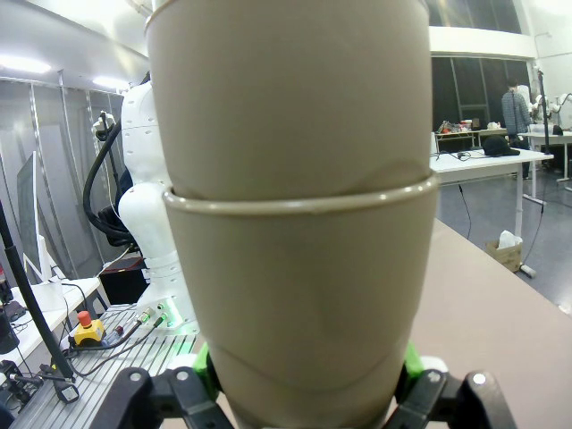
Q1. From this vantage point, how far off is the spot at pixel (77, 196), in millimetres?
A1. Looks like 3570mm.

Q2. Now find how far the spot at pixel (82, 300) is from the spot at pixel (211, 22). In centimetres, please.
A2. The distance is about 107.3cm.

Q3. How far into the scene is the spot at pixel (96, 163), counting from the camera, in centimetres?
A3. The depth is 106.0cm.

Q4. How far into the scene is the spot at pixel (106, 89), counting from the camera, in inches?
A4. 169.4in, roughly.

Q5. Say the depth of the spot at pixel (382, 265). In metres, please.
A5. Depth: 0.065m.

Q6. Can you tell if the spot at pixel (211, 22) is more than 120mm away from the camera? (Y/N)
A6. N

